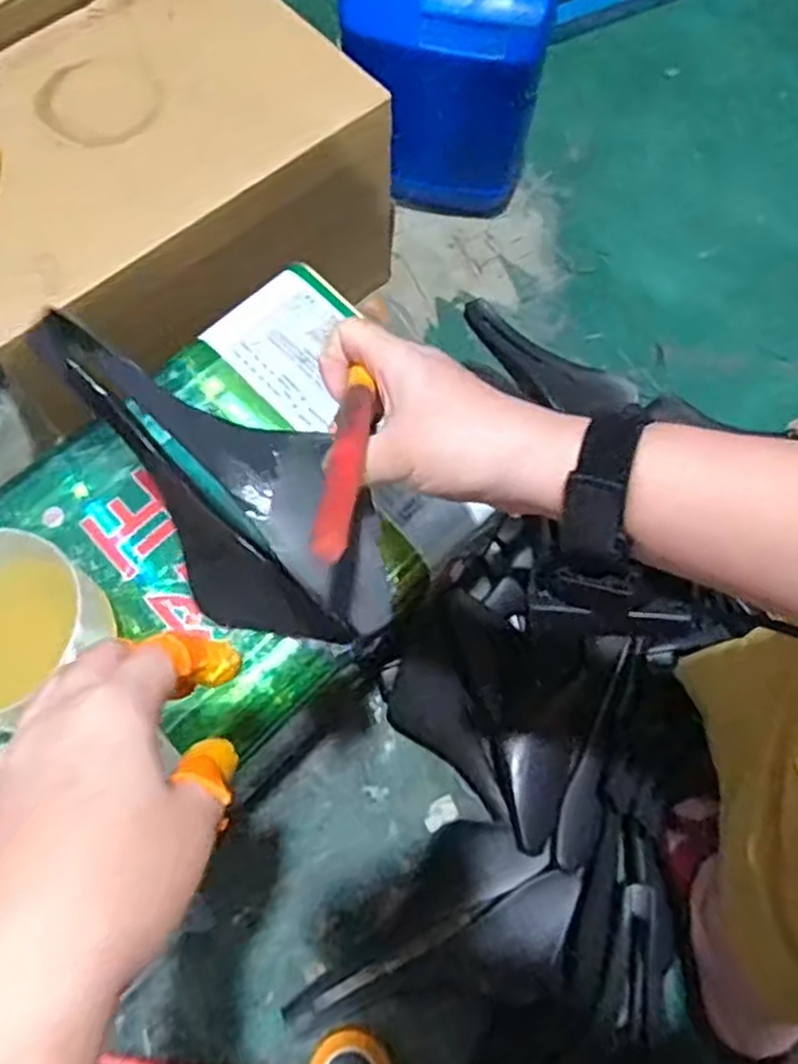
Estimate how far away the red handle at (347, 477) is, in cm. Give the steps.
Opposite edges: (366, 369), (326, 563)
Real size ≈ 7.8 cm
Size in pixels = √((366 - 326)² + (563 - 369)²) = 198 px
Focal length ≈ 780 px
Distance from the camera = focal length × real size / size in pixels = 780 × 7.8 / 198 = 30.7 cm
